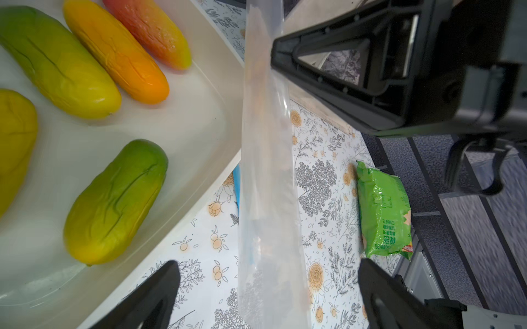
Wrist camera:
Operator: How far would the fingers have to move in a straight line to touch the white tray at (x=52, y=290)?
Robot: 207 mm.
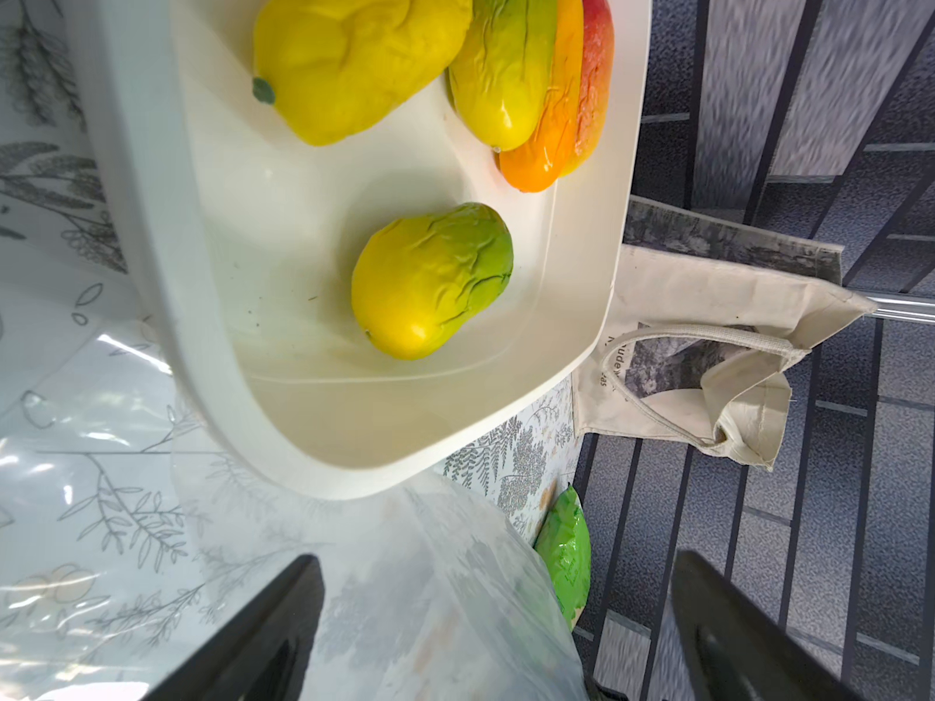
Operator: How far would the fingers have to move in a straight line to touch the green fruit at (x=433, y=271)?
Robot: 113 mm.
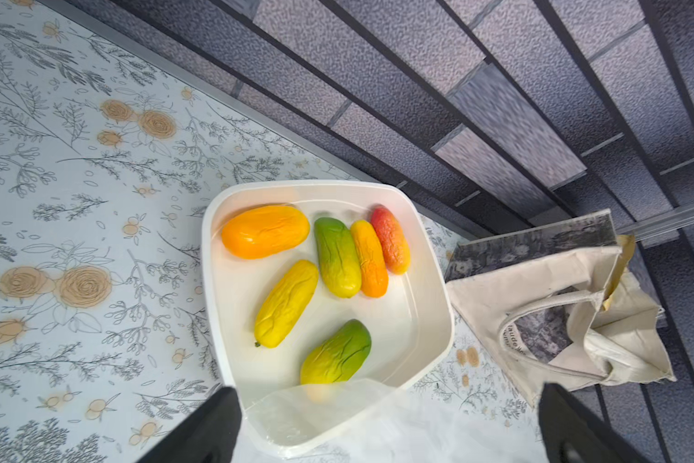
Operator: How far would the fingers have to move in a straight line to touch the green fruit at (x=336, y=358)?
Robot: 316 mm.
